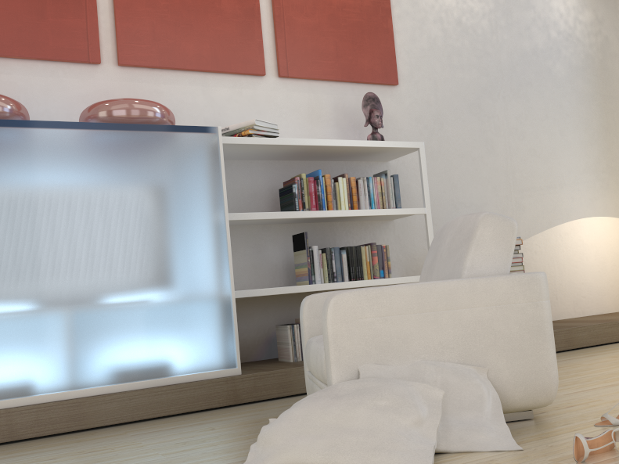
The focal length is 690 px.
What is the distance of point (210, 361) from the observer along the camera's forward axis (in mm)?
3747

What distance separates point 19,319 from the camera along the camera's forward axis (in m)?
3.34

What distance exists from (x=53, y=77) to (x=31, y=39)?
0.24m

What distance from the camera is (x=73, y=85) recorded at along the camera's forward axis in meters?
4.27

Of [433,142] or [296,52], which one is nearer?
[296,52]

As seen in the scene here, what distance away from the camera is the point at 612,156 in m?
6.42

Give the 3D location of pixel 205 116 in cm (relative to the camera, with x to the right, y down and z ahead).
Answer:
(-69, -77, 464)

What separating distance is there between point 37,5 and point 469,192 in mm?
3390

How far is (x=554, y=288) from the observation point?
5892 millimetres

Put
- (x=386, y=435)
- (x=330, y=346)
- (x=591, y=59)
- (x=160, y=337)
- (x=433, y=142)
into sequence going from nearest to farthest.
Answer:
(x=386, y=435) → (x=330, y=346) → (x=160, y=337) → (x=433, y=142) → (x=591, y=59)

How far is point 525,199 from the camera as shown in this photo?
19.2ft

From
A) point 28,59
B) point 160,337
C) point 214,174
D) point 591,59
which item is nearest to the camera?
point 160,337

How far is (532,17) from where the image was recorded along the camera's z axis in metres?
6.15

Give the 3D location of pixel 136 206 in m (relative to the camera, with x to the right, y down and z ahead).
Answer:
(-0.91, -0.14, 3.67)

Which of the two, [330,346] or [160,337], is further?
[160,337]

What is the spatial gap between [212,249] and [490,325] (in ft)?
5.72

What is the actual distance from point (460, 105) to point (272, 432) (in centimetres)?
394

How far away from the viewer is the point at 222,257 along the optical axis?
12.6ft

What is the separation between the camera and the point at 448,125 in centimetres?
557

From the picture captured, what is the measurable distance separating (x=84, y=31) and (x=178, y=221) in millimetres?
1460

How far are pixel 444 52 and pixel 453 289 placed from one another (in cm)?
352

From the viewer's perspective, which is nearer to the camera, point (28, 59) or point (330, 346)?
point (330, 346)

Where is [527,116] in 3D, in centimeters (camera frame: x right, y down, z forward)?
(188, -100, 599)
